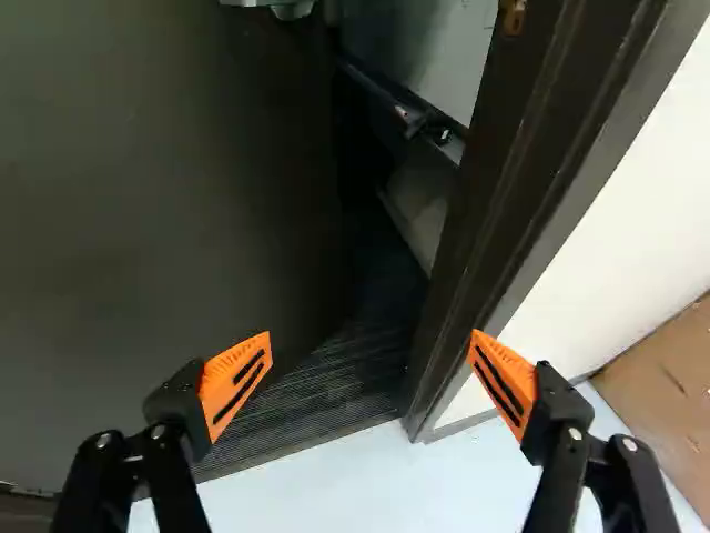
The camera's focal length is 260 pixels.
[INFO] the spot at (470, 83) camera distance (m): 0.68
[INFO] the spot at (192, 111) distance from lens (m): 0.39
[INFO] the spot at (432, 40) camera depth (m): 0.80
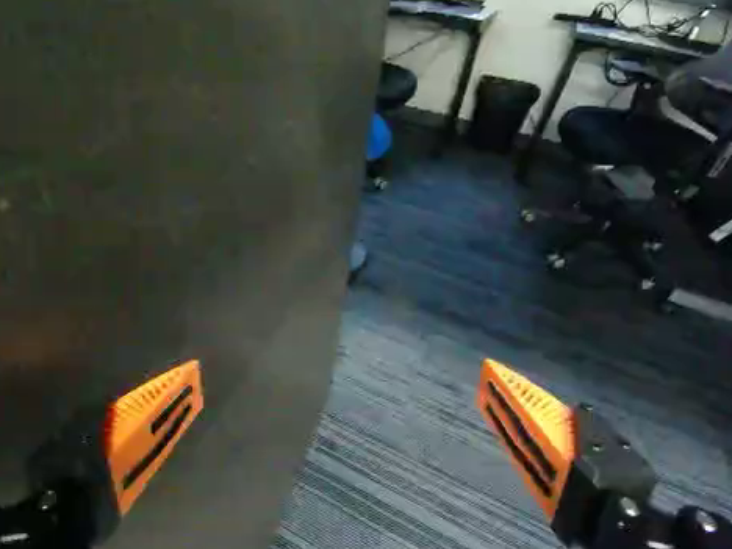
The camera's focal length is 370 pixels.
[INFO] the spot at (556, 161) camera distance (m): 2.67
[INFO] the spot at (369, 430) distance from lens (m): 1.02
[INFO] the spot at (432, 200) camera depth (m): 2.02
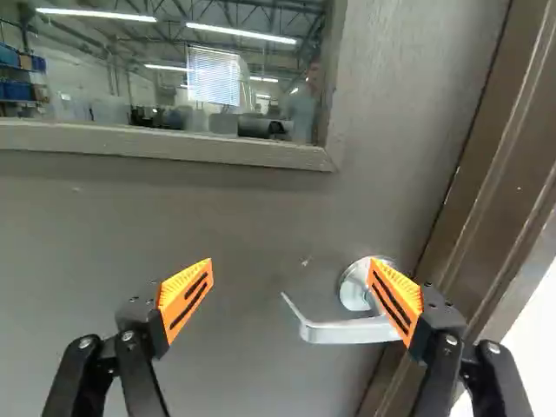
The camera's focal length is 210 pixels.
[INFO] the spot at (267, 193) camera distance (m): 0.21
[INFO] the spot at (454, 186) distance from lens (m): 0.23
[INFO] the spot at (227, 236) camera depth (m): 0.23
